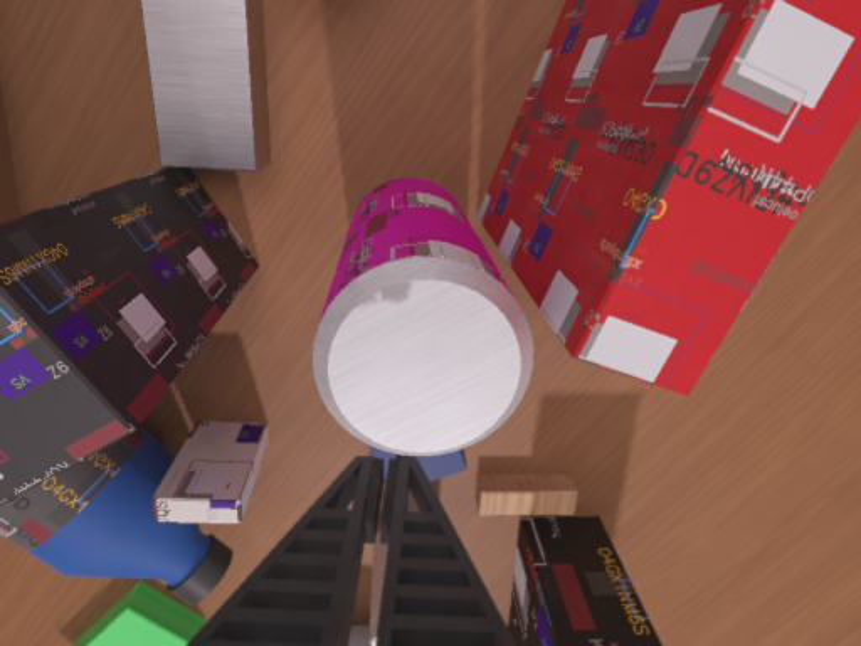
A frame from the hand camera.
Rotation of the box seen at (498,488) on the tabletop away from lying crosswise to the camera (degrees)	3°
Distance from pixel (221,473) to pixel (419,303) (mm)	168 millimetres
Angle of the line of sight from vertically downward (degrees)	23°
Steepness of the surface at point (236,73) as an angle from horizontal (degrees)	0°
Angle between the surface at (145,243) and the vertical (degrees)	0°
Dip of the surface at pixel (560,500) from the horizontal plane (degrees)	3°
